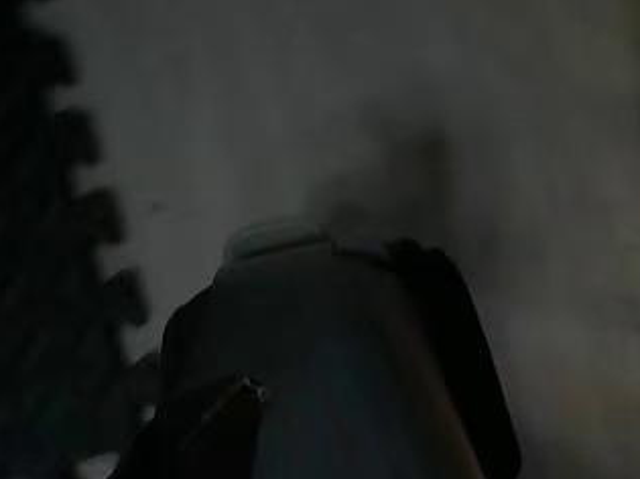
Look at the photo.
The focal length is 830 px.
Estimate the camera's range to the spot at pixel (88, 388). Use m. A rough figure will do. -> 0.50 m
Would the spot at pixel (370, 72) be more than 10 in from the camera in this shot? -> yes
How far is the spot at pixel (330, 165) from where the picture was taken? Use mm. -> 531 mm
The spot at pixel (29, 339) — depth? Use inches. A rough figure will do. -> 20 in
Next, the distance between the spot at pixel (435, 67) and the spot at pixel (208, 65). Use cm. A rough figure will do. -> 14 cm
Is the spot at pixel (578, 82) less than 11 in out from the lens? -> no
